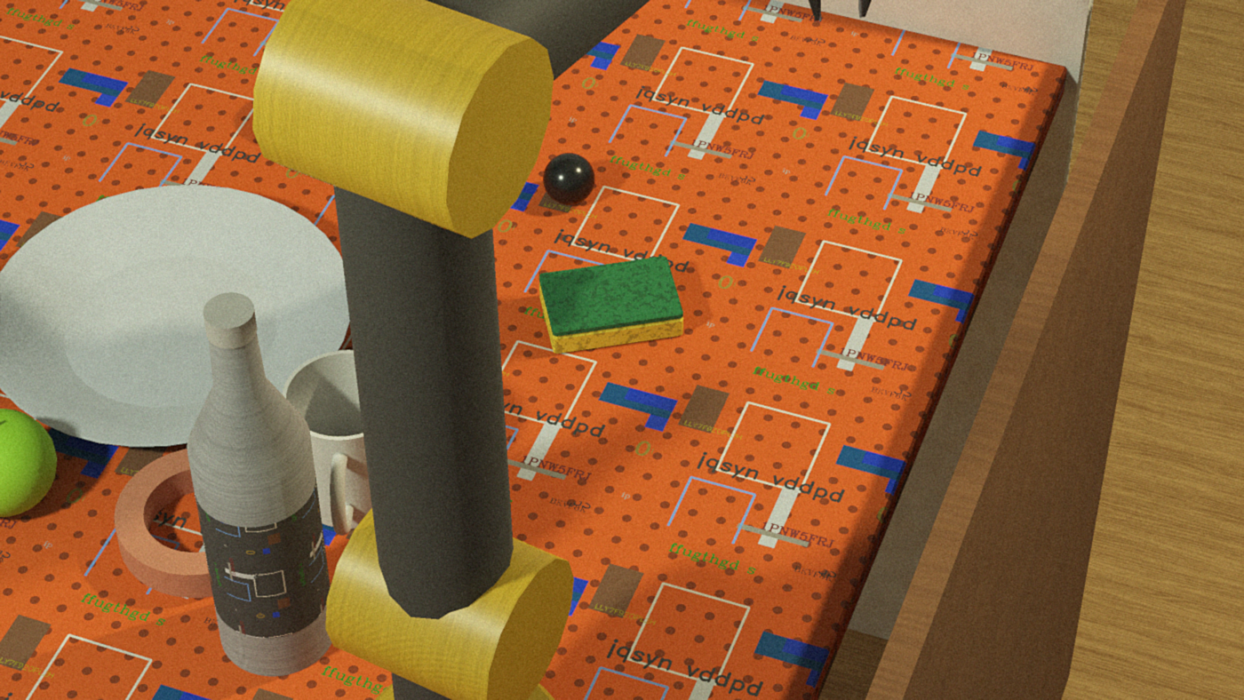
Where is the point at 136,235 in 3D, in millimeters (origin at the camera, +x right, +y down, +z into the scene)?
(-365, -86, 2114)

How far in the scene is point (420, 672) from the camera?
162.6 cm

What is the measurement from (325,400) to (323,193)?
0.882 feet

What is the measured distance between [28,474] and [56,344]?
171 millimetres

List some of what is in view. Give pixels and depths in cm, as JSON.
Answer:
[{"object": "plate", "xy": [142, 302], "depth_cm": 207.4}, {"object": "ball", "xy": [569, 178], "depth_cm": 212.1}]

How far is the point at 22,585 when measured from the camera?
189.2 centimetres

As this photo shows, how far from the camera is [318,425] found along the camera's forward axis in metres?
1.955

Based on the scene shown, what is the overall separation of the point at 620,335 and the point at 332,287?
0.707ft

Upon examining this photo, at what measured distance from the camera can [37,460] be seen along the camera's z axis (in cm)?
190.1

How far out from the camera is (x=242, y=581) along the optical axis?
1.769 meters

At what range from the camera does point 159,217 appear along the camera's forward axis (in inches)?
83.50

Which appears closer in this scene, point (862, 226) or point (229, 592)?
point (229, 592)

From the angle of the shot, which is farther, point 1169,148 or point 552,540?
point 1169,148

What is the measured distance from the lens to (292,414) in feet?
5.633

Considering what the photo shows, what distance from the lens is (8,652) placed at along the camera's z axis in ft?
6.078

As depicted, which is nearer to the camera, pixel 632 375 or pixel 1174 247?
pixel 632 375

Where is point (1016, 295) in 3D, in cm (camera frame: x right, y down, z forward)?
(34.4, -4.8, 245.3)

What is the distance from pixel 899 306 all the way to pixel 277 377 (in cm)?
45.8
